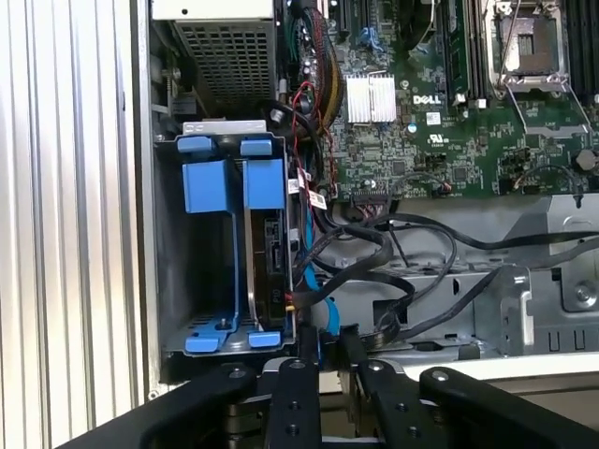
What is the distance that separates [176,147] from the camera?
0.198 metres

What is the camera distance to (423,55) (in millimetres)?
347

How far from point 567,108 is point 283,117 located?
0.287 m

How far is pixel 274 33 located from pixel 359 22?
17.8 cm

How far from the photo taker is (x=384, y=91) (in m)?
0.339

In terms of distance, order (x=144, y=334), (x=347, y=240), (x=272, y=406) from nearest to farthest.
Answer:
1. (x=272, y=406)
2. (x=144, y=334)
3. (x=347, y=240)

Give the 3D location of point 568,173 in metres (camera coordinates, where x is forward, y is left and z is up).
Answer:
(0.354, -0.260, 0.054)

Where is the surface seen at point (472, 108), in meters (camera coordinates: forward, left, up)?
(0.349, -0.164, 0.115)

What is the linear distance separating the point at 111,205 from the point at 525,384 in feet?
1.121

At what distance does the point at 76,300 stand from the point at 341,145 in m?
0.279

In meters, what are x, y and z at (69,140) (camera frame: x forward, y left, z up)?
(0.338, 0.211, 0.082)

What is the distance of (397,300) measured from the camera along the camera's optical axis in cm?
25.3

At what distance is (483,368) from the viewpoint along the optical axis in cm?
18.9

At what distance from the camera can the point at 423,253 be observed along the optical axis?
356 millimetres

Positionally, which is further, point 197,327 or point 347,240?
point 347,240

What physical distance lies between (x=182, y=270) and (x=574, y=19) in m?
0.431

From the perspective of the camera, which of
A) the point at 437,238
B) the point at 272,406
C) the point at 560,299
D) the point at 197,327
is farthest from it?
the point at 437,238

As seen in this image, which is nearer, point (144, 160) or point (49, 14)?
point (144, 160)

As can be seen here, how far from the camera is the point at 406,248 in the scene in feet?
1.162

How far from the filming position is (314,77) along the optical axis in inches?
13.29

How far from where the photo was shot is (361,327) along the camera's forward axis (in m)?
0.256

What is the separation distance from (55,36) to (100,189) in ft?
0.491

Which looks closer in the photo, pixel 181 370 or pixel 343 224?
pixel 181 370
